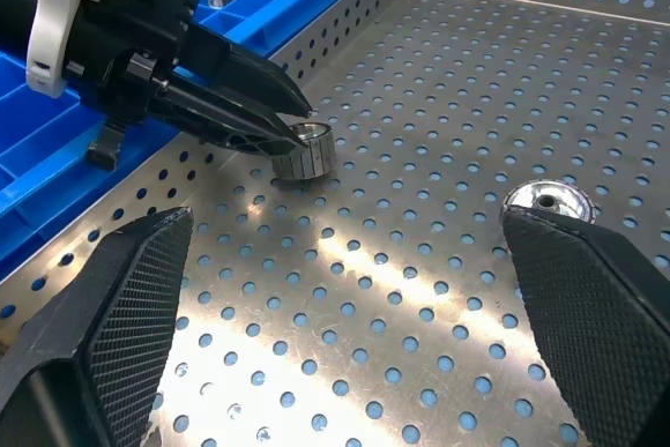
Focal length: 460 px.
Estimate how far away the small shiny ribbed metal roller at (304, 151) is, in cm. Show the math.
Real span ≈ 3.1 cm
Opposite edges: (304, 123), (304, 179)
Span in the image = 179 − 123 = 56 px
Distance = focal length × real span / span in the image = 460 × 3.1 / 56 = 25.5 cm
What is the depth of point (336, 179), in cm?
26.3
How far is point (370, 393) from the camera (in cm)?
18.2
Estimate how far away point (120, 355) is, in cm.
6.7
